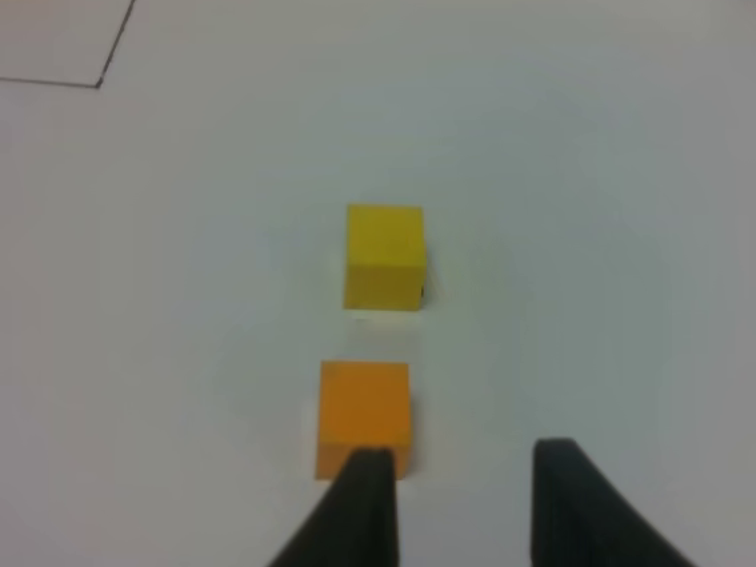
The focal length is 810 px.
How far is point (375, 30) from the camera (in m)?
0.58
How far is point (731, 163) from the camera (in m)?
0.56
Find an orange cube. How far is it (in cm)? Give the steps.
Position in the image: (366, 411)
Edge pixels: (319, 420), (411, 420)
Apparent size = 411 − 319 = 92 px
Actual size ≈ 4.0 cm
Depth = focal length × actual size / apparent size = 810 × 4.0 / 92 = 35.2 cm
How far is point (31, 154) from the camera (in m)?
0.46
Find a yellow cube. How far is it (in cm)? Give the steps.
Position in the image: (387, 248)
Edge pixels: (383, 309), (388, 206)
Apparent size = √((388 − 383)² + (309 − 206)²) = 103 px
Actual size ≈ 5.4 cm
Depth = focal length × actual size / apparent size = 810 × 5.4 / 103 = 42.5 cm
